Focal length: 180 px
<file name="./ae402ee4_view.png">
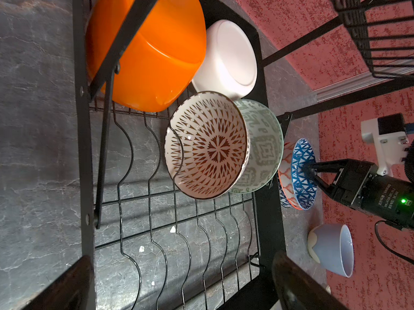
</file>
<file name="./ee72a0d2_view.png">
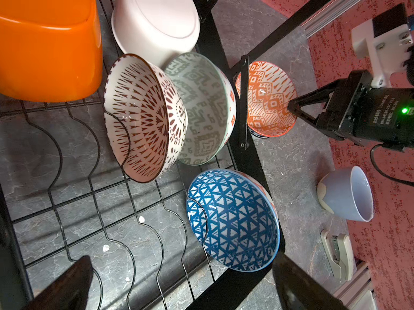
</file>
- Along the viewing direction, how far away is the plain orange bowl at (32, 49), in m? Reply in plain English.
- I'd say 0.129 meters.
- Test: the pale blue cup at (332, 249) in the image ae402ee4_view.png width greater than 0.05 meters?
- Yes.
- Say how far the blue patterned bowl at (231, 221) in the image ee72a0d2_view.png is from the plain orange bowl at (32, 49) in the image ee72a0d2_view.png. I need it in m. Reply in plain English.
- Close to 0.250 meters.
